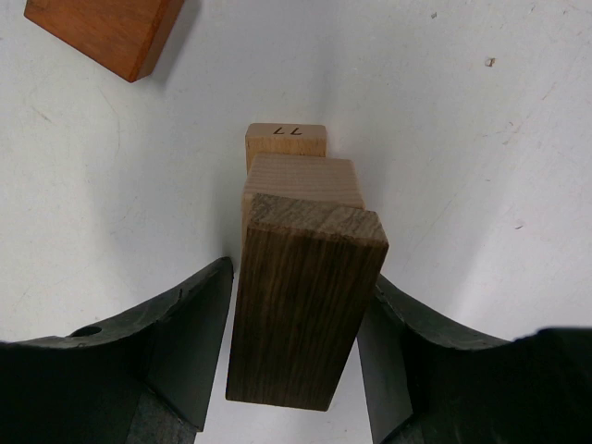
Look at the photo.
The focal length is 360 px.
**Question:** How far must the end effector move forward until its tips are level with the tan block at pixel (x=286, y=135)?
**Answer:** 0.9 centimeters.

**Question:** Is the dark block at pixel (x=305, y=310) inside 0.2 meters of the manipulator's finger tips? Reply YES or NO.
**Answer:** YES.

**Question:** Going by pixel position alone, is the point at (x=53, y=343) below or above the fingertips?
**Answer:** Below.

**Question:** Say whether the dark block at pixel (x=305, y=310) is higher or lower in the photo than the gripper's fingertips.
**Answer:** Lower.

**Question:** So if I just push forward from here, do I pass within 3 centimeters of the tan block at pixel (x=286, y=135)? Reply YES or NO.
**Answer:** NO.

